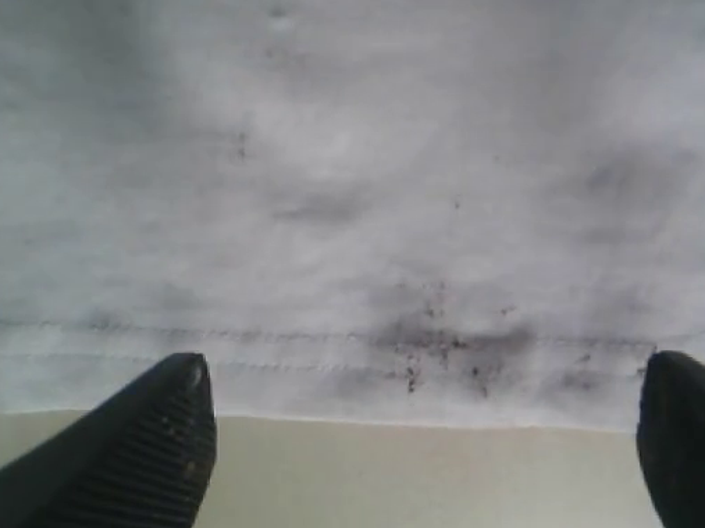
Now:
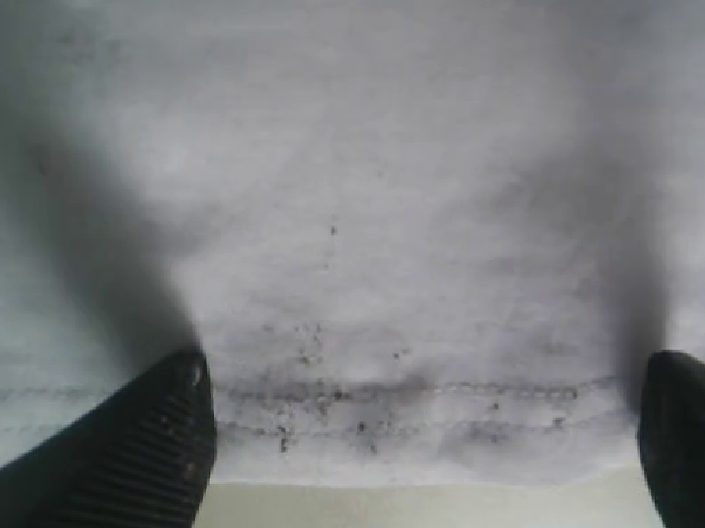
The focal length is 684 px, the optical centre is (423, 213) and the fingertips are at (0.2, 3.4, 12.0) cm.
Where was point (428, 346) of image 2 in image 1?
[531, 304]
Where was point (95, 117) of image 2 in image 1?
[283, 111]
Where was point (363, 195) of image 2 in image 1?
[483, 175]
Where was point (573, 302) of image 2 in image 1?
[654, 267]
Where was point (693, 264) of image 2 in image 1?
out of view
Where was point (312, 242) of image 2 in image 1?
[440, 215]
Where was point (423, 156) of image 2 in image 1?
[531, 137]
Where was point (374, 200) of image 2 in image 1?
[491, 180]
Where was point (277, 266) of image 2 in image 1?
[411, 234]
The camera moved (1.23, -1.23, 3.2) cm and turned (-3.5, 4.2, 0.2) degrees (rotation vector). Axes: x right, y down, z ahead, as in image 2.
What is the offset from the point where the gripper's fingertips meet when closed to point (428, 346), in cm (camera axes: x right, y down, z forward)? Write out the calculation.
In image 1: (531, 304)
Lens distortion: small
Corrected for the turn = (531, 304) rotated by (3.5, -4.2, -0.2) degrees = (480, 261)
Shift in y = 261 - 346 = -85 px
Pixels from centre = 261 - 213 = 48 px
Depth = (focal length * move down - pixels from centre * move ahead) / shift = (684 * (-1.23) - 48 * 3.2) / (-85) = (-841.32 - 153.6) / (-85) = -994.92 / (-85) = 11.7 cm
Right of the camera = (x - centre x) * depth / focal length = (428 - 423) * 11.7 / 684 = 0.1 cm
Down from the camera = (y - centre y) * depth / focal length = (346 - 213) * 11.7 / 684 = 2.3 cm
From the fingertips = (right, down, depth) - fingertips = (0.1, 2.3, 11.7) - (0.2, 3.4, 12.0) = (-0.1, -1.1, -0.3) cm
Between the fingers? maybe
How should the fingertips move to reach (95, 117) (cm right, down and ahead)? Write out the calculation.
In image 1: (283, 111)
Lens distortion: small
Corrected for the turn = (283, 111) rotated by (3.5, -4.2, -0.2) degrees = (228, 66)
Shift in x = 228 - 95 = 133 px
Pixels from centre = 228 - 423 = -195 px
Depth = (focal length * move right - pixels from centre * move ahead) / shift = (684 * 1.23 - (-195) * 3.2) / 133 = (841.32 - (-624)) / 133 = 1465.32 / 133 = 11.0 cm
Right of the camera = (x - centre x) * depth / focal length = (95 - 423) * 11.0 / 684 = -5.3 cm
Down from the camera = (y - centre y) * depth / focal length = (117 - 213) * 11.0 / 684 = -1.5 cm
From the fingertips = (right, down, depth) - fingertips = (-5.3, -1.5, 11.0) - (0.2, 3.4, 12.0) = (-5.5, -4.9, -1.0) cm
Between the fingers? no
